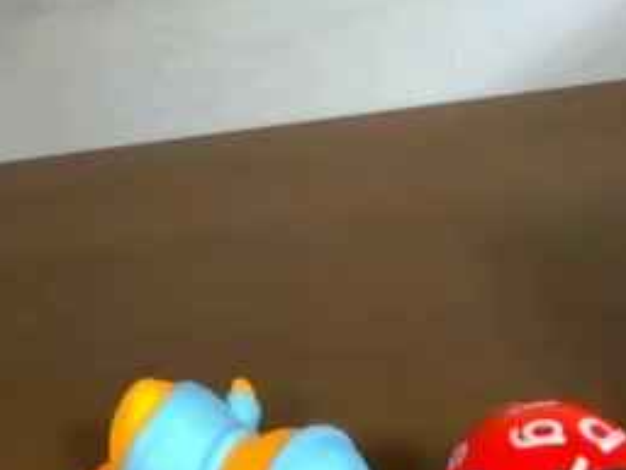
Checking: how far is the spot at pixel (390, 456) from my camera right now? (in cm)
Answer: Somewhere near 32 centimetres.
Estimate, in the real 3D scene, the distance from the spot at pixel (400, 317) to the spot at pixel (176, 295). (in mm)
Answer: roughly 122 millimetres
